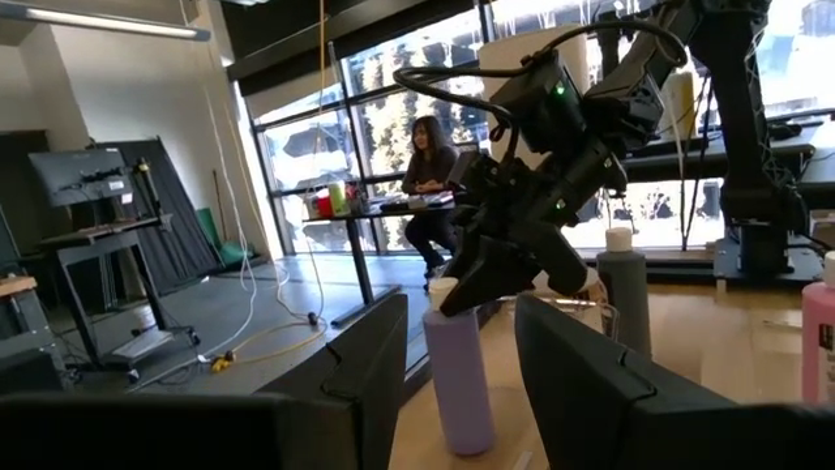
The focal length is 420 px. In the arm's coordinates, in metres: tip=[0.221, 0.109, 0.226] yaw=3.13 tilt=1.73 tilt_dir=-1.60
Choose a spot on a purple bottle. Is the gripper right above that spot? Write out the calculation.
Purple bottle: pixel (459, 379)
Where the gripper would land: below the picture
Offset right in the picture ≈ -0.001 m
Offset up in the picture ≈ 0.244 m
Picture right, in the arm's axes = (cos(yaw), sin(yaw)) = (cos(3.13), sin(3.13)) = (-1.000, 0.012)
Picture up, in the arm's axes = (-sin(yaw), cos(yaw)) = (-0.012, -1.000)
Move = offset right · picture right + offset up · picture up = -0.001 · (-1.000, 0.012) + 0.244 · (-0.012, -1.000) = (-0.002, -0.244) m
New position = tip + move = (0.221, 0.109) + (-0.002, -0.244) = (0.219, -0.135) m
Length of the move = √((-0.002)² + (-0.244)²) = 0.244 m
Lined up (within 0.02 m)? 0.244 ≥ 0.02, so no
